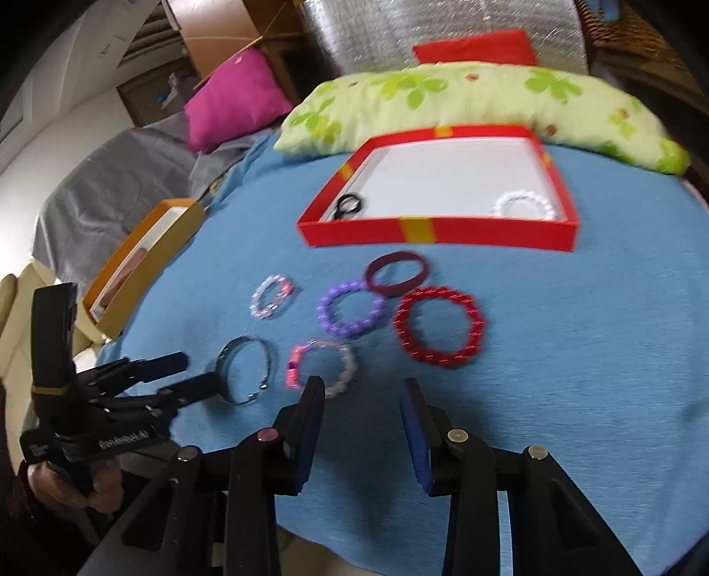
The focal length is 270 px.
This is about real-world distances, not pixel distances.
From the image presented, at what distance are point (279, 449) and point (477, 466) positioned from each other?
0.194ft

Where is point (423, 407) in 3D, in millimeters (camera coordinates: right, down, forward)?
(24, 35, 94)

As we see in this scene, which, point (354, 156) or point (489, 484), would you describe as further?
point (354, 156)

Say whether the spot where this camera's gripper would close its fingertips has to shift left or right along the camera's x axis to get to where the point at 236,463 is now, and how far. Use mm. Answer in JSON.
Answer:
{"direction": "left", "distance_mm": 36}

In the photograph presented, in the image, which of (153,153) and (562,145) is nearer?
(562,145)

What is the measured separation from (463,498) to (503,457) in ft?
0.085

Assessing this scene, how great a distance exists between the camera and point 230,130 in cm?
66.8

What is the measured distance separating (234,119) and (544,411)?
994mm

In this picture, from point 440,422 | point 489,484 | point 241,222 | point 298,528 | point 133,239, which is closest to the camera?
point 489,484

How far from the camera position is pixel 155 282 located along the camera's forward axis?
1.417ft

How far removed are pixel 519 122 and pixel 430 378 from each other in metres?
0.398

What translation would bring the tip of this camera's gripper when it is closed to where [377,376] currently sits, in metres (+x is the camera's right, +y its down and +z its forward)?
(0.011, 0.005, 0.044)

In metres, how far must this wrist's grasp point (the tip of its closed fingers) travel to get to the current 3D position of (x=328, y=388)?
0.056

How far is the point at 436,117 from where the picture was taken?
0.340 meters

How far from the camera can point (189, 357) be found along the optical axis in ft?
0.840

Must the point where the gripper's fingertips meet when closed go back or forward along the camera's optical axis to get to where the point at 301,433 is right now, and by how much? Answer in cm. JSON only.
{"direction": "back", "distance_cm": 4.8}

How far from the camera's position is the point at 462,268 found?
0.201 m

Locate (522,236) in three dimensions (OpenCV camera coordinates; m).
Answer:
(0.132, -0.061, 0.185)

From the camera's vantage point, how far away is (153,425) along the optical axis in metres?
0.115

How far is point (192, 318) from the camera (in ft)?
0.972

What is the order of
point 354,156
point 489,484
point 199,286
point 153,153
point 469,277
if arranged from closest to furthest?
point 489,484 < point 469,277 < point 199,286 < point 354,156 < point 153,153

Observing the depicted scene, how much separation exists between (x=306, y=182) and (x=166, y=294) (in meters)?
0.309

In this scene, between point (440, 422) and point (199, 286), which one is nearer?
point (440, 422)

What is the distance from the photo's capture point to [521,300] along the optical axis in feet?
0.548

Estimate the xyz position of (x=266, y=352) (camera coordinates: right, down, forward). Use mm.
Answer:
(-78, 34, 219)

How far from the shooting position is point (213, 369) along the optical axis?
22.9cm

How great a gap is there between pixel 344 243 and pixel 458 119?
0.966 ft
